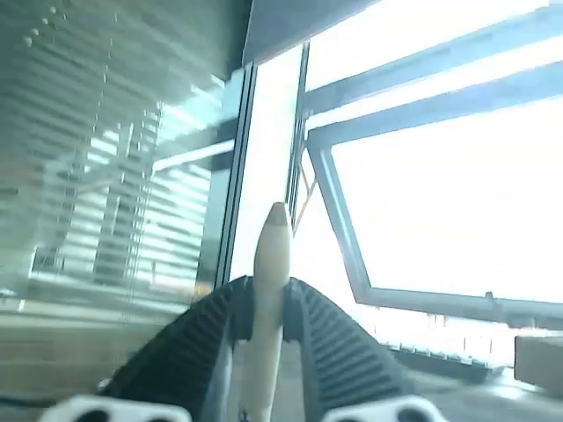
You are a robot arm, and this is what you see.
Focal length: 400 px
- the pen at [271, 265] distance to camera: 0.126 meters
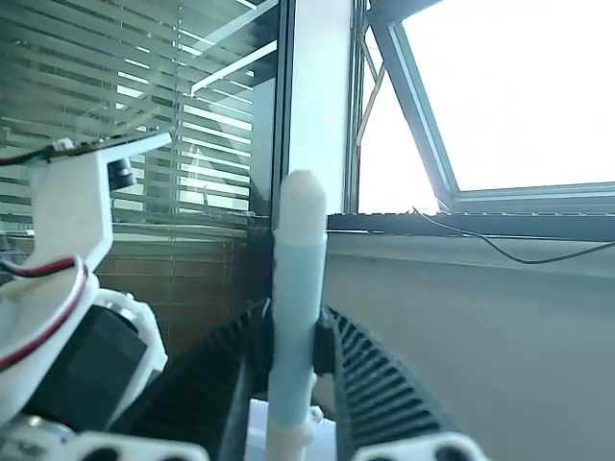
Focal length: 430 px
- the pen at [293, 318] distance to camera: 0.121 meters
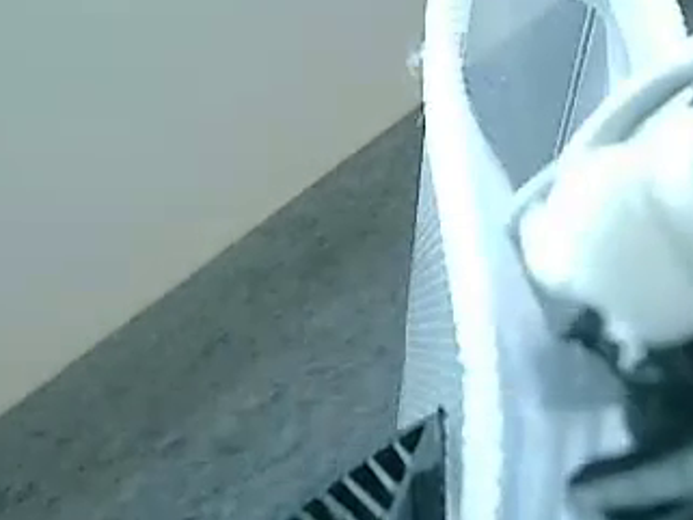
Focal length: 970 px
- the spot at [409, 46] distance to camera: 0.537 meters
